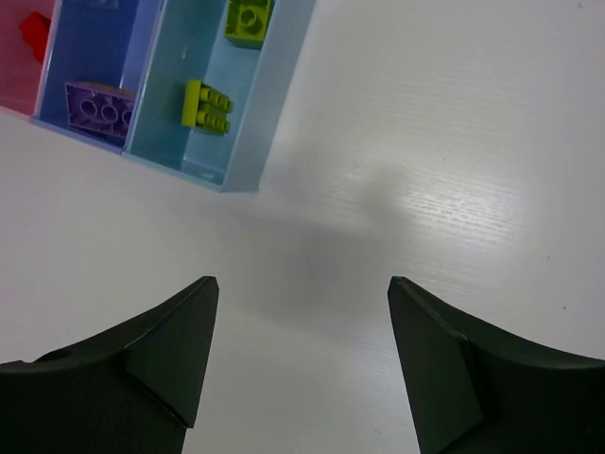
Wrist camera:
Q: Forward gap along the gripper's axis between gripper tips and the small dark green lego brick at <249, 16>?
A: The small dark green lego brick at <249, 16>: 224 mm.
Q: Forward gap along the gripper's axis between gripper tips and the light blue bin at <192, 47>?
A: The light blue bin at <192, 47>: 201 mm.
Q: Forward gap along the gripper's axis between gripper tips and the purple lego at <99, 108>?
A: The purple lego at <99, 108>: 171 mm.
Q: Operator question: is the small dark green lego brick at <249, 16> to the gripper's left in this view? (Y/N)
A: Y.
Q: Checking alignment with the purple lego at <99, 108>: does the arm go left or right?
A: Pretty sure it's left.
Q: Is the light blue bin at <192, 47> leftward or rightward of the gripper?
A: Left, as far as I can tell.
